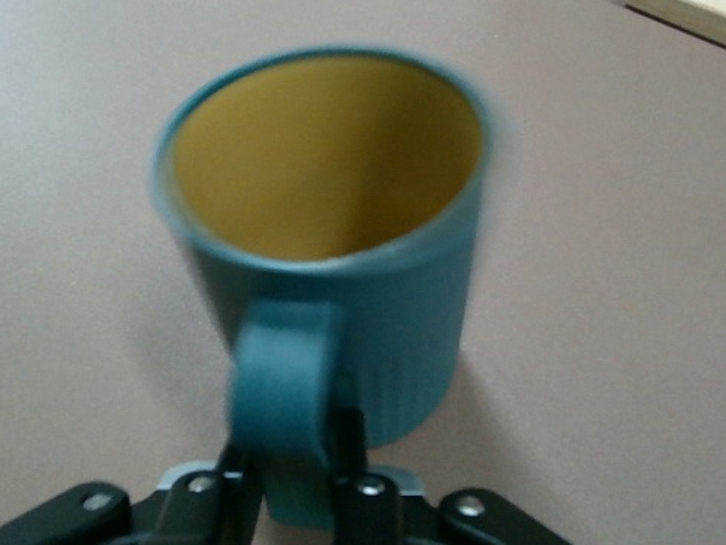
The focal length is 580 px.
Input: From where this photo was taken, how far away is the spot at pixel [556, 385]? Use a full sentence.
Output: The estimated depth of the spot at pixel [556, 385] from the camera is 20cm.
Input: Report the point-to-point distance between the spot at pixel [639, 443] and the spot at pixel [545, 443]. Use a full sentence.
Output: The distance from the spot at pixel [639, 443] to the spot at pixel [545, 443] is 3cm.
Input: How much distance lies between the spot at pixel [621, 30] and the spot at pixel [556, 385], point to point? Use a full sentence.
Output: The spot at pixel [621, 30] and the spot at pixel [556, 385] sit about 25cm from each other.
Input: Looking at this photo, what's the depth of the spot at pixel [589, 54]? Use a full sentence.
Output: Relative to the camera, the spot at pixel [589, 54] sits at a depth of 33cm.
